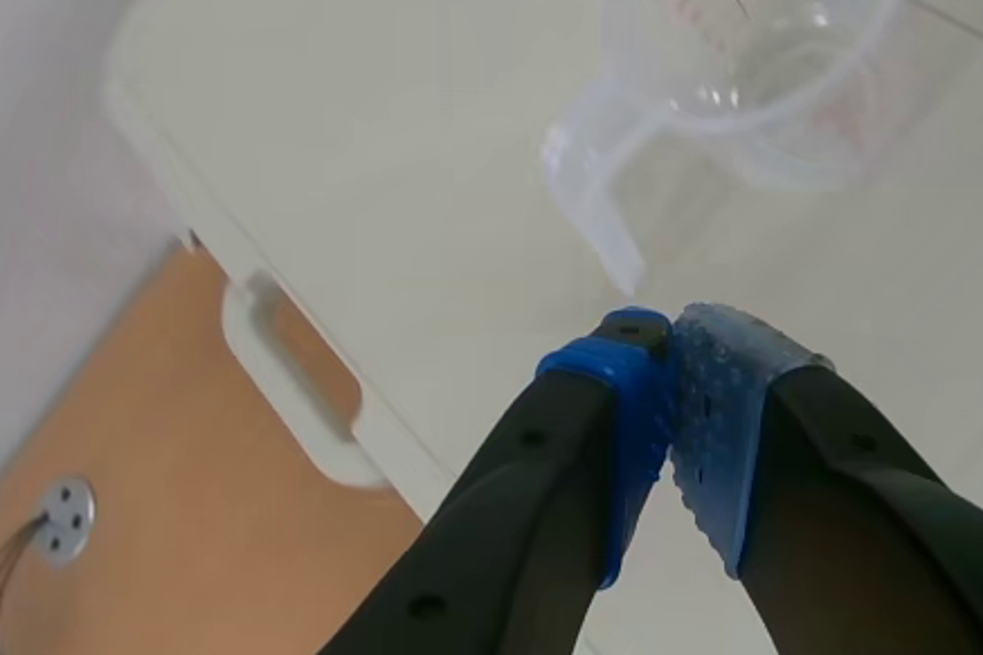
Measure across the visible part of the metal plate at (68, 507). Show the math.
Real size ≈ 7.5 cm
Opposite edges: (59, 564), (72, 475)
Apparent size = √((72 - 59)² + (564 - 475)²) = 90 px
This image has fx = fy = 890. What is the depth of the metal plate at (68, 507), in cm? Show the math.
Depth = focal length × real size / apparent size = 890 × 7.5 / 90 = 74.2 cm
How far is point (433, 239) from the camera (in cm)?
38.5
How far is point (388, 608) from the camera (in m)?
0.07
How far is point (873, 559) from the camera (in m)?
0.08
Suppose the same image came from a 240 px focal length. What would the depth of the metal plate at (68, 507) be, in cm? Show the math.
Depth = focal length × real size / apparent size = 240 × 7.5 / 90 = 20.0 cm
